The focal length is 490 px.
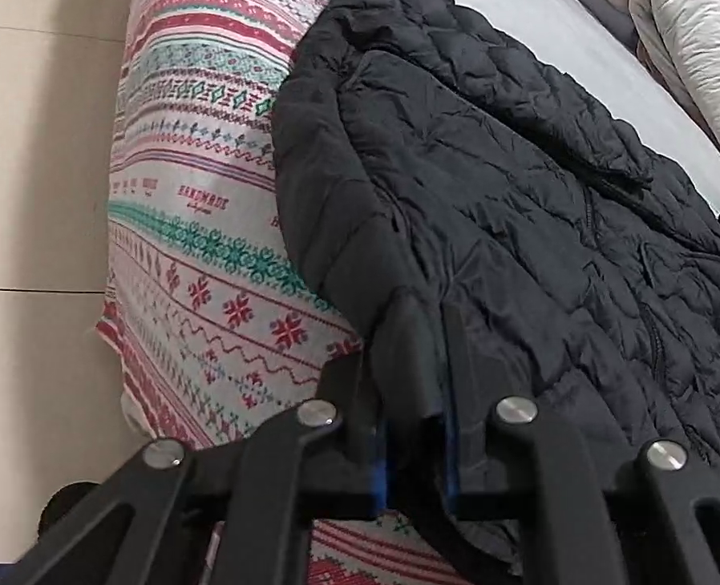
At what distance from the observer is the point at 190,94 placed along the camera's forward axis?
27.3cm

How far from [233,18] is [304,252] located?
0.823 feet

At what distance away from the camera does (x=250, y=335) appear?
208 millimetres

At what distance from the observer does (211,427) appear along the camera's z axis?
0.716 ft

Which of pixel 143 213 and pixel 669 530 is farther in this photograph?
pixel 143 213

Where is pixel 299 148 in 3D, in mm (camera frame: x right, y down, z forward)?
(-21, -48, 161)

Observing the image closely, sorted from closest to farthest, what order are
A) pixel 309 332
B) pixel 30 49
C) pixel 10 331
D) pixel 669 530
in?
pixel 669 530 → pixel 309 332 → pixel 10 331 → pixel 30 49

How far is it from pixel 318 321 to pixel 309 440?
0.411ft

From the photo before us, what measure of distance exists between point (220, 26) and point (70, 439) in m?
0.445

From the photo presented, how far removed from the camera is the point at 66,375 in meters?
0.498

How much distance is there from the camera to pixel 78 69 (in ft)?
2.390

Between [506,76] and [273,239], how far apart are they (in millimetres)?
207

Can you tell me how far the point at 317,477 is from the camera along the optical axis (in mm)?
76

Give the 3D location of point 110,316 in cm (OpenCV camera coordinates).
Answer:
(-28.1, 3.8, 50.8)

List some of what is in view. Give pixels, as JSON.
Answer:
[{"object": "black quilted puffer jacket", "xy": [513, 187]}]

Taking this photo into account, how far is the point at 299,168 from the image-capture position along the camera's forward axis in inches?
6.16

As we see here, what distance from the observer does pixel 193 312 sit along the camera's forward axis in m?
0.227

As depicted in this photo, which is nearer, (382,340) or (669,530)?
(669,530)
